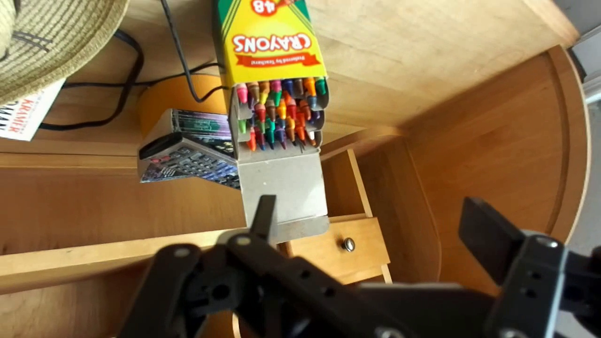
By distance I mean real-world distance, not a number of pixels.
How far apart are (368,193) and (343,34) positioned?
415 mm

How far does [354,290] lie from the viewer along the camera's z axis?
0.290 feet

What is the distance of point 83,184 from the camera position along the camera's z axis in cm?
48.4

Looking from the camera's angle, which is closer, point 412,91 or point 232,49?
point 232,49

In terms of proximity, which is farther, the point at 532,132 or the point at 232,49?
the point at 532,132

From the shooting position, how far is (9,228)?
420 mm

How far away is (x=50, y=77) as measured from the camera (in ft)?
0.80

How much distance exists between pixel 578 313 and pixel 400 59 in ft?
1.17

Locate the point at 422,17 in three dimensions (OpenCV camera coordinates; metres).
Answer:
(0.122, -0.156, 0.352)

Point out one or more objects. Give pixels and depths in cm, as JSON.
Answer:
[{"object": "tan woven straw hat", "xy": [65, 42], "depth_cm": 24.3}, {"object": "thick purple book", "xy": [206, 126], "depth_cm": 32.5}, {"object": "green-and-yellow cardboard crayon box", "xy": [275, 51], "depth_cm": 25.5}, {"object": "tan wooden desk", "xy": [399, 56], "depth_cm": 41.4}, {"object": "curved wooden side panel", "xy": [497, 155], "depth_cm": 53.3}, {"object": "small round-knobbed wooden drawer", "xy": [328, 251], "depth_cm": 48.4}]

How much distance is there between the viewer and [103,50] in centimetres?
29.1

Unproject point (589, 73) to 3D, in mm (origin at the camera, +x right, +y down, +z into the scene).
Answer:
(403, -137, 487)

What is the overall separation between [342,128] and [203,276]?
1.659 feet

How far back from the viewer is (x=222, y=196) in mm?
613

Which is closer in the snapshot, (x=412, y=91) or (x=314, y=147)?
(x=314, y=147)

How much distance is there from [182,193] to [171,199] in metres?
0.02

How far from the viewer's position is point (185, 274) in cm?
9.7

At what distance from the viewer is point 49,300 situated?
16.46 inches
